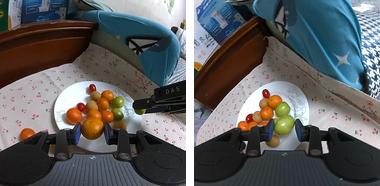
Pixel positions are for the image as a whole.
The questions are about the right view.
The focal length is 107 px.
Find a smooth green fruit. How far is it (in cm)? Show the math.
Location: (284, 124)
Edges: (279, 134), (290, 115)
Size in pixels = √((290 − 279)² + (134 − 115)²) = 22 px
Real size ≈ 3.1 cm
Depth = focal length × real size ÷ size in pixels = 107 × 3.1 ÷ 22 = 15.1 cm
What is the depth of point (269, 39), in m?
0.325
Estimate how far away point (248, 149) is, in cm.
5.9
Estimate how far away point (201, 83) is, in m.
0.357
